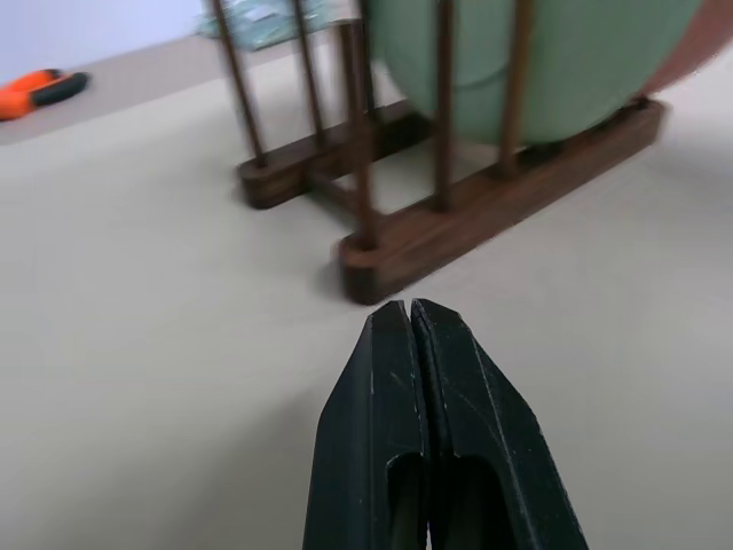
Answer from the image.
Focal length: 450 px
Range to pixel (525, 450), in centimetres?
6.0 cm
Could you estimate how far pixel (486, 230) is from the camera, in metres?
0.198 m
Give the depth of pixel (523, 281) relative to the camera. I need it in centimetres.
18.2 cm
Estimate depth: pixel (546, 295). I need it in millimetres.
176 mm
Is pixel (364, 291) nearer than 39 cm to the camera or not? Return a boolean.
true
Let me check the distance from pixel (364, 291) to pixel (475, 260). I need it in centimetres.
5.3 cm
